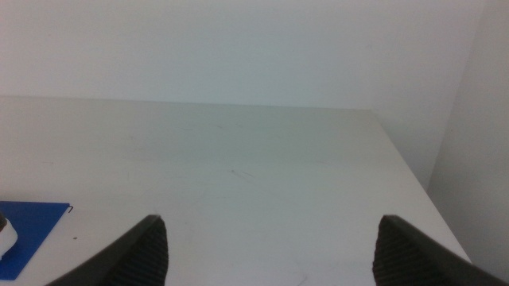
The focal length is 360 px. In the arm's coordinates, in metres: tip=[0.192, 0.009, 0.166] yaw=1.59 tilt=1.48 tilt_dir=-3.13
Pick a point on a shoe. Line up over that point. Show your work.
Shoe: pixel (4, 233)
Spot straight below the gripper: below the picture
Error right in the picture ≈ -0.219 m
Error up in the picture ≈ 0.155 m
Picture right, in the arm's axes = (cos(yaw), sin(yaw)) = (cos(1.59), sin(1.59)) = (-0.019, 1.000)
Picture up, in the arm's axes = (-sin(yaw), cos(yaw)) = (-1.000, -0.019)
Move = error right × picture right + error up × picture up = -0.219 × (-0.019, 1.000) + 0.155 × (-1.000, -0.019) = (-0.151, -0.222) m
New position = tip + move = (0.192, 0.009) + (-0.151, -0.222) = (0.041, -0.213) m
Length of the move = √((-0.151)² + (-0.222)²) = 0.268 m
Lined up before the move (within 0.02 m)? 0.268 ≥ 0.02, so no
